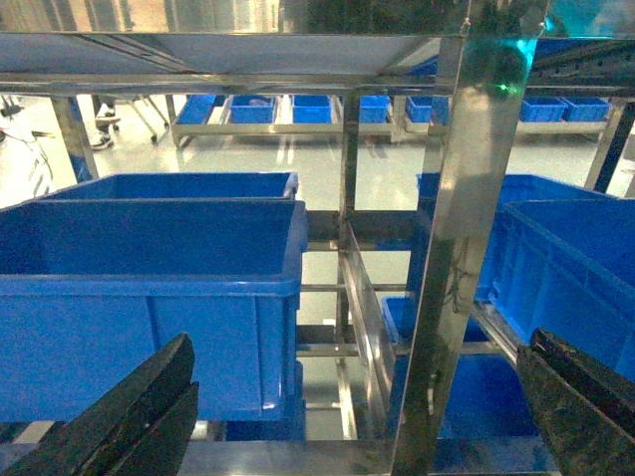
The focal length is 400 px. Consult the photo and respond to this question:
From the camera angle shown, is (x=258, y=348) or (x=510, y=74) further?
(x=258, y=348)

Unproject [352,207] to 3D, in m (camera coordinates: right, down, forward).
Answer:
(0.091, -0.079, 1.059)

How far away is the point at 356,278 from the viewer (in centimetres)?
79.5

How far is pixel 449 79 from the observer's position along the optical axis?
21.1 cm

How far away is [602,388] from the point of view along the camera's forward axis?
0.074m

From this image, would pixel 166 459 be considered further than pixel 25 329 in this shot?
No

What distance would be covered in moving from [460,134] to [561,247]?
32.8 centimetres

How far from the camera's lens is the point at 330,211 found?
1.085 meters

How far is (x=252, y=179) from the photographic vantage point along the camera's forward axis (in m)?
1.008

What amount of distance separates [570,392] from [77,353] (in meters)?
0.445

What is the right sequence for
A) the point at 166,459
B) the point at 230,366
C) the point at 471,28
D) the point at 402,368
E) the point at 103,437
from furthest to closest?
the point at 230,366 → the point at 402,368 → the point at 471,28 → the point at 166,459 → the point at 103,437

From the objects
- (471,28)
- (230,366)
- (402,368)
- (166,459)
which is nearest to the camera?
(166,459)

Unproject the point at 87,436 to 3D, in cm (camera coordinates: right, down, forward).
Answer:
(-3.8, 3.3, 6.6)

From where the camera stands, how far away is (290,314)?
15.88 inches

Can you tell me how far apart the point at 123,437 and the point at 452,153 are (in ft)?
0.663

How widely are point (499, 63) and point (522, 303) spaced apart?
0.445 m

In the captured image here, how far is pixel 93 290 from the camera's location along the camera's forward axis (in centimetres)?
35.6

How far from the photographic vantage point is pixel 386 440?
0.392m

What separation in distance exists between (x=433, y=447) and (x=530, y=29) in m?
0.332

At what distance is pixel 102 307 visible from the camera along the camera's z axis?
38.1 centimetres

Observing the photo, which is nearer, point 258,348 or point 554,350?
point 554,350

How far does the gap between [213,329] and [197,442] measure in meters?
0.129

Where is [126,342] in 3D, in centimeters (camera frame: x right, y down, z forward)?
(-18.9, 10.3, 40.0)
